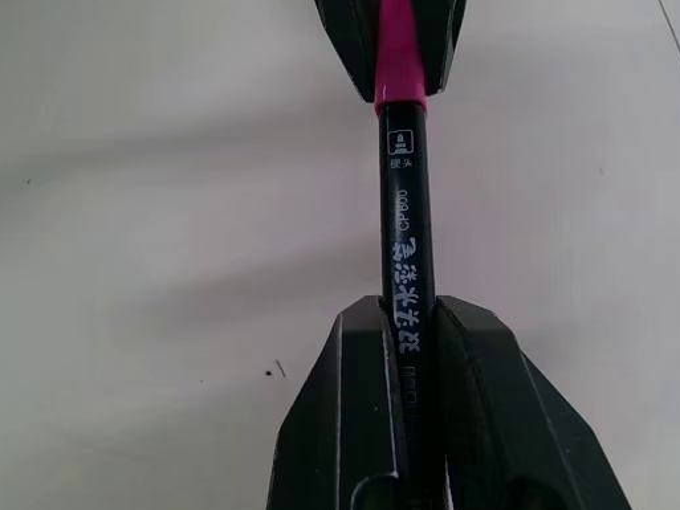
What's the camera depth reading for the black marker at [403, 221]? Maybe 9.6 centimetres.
Give me the direct distance from point [447, 367] to the black marker at [403, 221]. That's roughly 2.9 centimetres.
From the camera's point of view, is point [473, 353] more than 10 centimetres away? Yes or no? No.
From where this photo was taken, how far away is point [542, 423]? Close to 6.1 centimetres.
Is point [447, 367] less than 14 centimetres from the camera? Yes or no? Yes.
Need depth of point [411, 293] from the camera. 9.1 centimetres or so.
